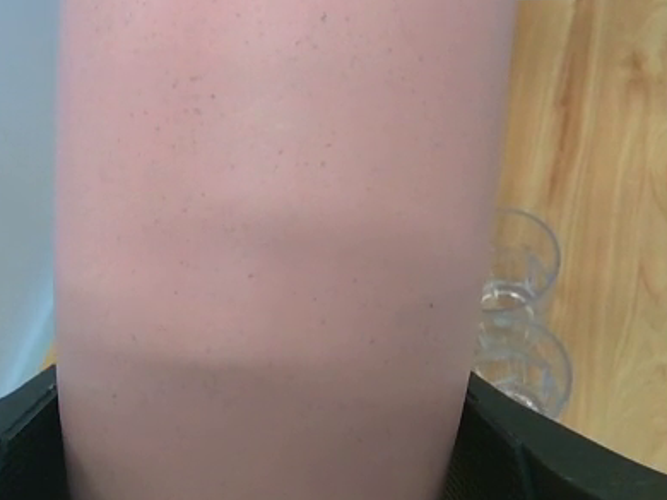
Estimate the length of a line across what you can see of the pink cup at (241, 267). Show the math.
Real size ≈ 6.2 cm
Edge pixels: (56, 257), (483, 280)
Apparent size = √((483 - 56)² + (280 - 257)²) = 428 px
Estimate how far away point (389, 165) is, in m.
0.08
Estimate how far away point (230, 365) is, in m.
0.08
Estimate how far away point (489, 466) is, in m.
0.10
